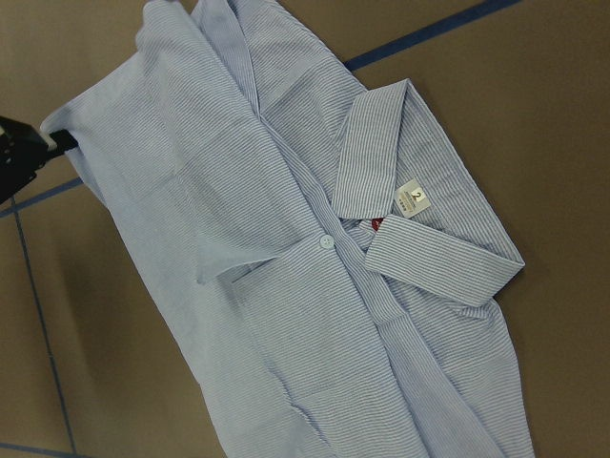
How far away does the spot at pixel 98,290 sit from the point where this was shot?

590 mm from the camera.

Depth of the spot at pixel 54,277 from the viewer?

The spot at pixel 54,277 sits about 639 mm away.

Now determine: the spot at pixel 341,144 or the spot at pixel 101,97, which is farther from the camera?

The spot at pixel 101,97, it's more distant.

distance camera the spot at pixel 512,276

Roughly 320 mm.

